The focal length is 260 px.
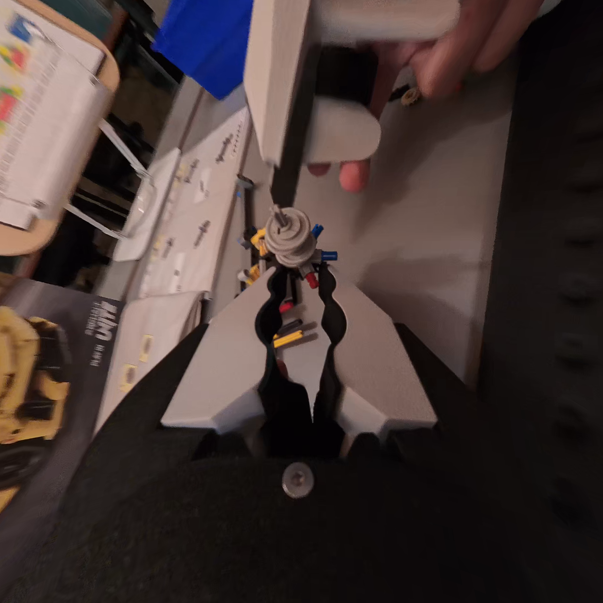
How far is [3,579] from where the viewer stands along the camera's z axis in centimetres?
27.8

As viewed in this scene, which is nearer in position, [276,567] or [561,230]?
[276,567]

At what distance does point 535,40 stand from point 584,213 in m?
0.10

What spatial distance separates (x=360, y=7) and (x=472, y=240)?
10.6 cm

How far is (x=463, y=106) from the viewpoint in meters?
0.16

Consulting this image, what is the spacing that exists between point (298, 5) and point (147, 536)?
120 millimetres

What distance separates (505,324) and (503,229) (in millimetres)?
43

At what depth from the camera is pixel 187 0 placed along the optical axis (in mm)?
298

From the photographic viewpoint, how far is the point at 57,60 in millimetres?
354

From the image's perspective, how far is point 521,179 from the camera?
0.11 metres

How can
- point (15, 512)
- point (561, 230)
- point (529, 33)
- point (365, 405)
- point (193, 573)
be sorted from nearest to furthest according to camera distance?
point (193, 573) → point (365, 405) → point (561, 230) → point (529, 33) → point (15, 512)

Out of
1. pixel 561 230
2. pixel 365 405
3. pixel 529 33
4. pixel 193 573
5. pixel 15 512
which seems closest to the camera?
pixel 193 573

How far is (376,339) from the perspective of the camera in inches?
3.49

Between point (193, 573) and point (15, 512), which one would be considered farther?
point (15, 512)

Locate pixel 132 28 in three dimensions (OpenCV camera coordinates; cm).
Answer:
(-97.8, -157.0, 149.1)

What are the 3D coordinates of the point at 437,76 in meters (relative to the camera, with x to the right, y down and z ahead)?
(0.063, -0.104, 0.119)

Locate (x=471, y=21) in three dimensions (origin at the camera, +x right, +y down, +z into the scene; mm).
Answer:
(68, -112, 104)

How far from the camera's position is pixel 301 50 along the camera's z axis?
0.236 feet

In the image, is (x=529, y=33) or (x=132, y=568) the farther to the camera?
(x=529, y=33)

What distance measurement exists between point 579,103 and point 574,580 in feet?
0.54

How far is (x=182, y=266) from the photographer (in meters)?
0.33

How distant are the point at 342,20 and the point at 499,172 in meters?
0.11

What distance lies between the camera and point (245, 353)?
0.272 feet
